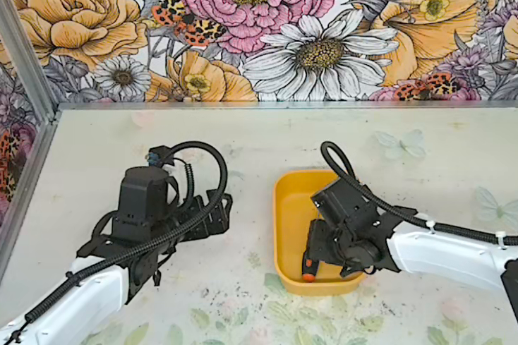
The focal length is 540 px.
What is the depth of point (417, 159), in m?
1.144
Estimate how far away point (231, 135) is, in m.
1.203
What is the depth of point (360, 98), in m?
1.279
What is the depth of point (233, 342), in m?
0.887
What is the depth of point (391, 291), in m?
0.951
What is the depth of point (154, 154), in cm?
79.1
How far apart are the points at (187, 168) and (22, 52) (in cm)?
61.8
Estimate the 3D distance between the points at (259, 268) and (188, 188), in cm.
30.2
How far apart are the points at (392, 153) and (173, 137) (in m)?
0.478
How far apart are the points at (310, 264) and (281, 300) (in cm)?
8.1
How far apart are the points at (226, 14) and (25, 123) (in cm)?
51.1
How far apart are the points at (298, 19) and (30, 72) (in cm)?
59.6
